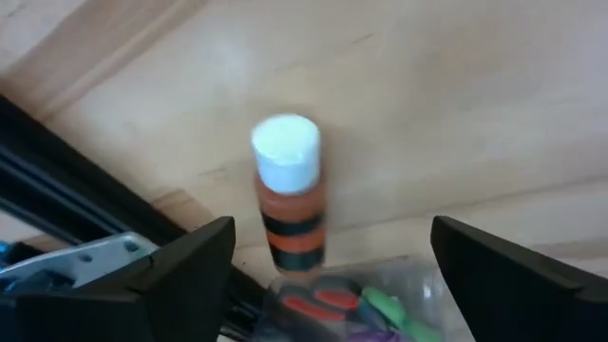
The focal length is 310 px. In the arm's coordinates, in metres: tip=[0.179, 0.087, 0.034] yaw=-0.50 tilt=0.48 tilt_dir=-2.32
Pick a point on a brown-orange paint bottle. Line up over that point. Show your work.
Brown-orange paint bottle: at (286, 136)
Where the gripper would land: (342, 139)
Offset right in the picture: about -0.023 m
Offset up in the picture: about 0.010 m
Picture right, in the arm's axes = (cos(yaw), sin(yaw)) = (cos(-0.50), sin(-0.50)) = (0.878, -0.479)
Picture up, in the arm's axes = (-sin(yaw), cos(yaw)) = (0.479, 0.878)
Move = offset right * picture right + offset up * picture up = -0.023 * (0.878, -0.479) + 0.010 * (0.479, 0.878) = (-0.015, 0.020) m
New position = tip + move = (0.179, 0.087) + (-0.015, 0.020) = (0.164, 0.107) m
Length of the move = sqrt((-0.015)^2 + 0.020^2) = 0.025 m
Already lined up (within 0.02 m)? 0.025 >= 0.02, so no
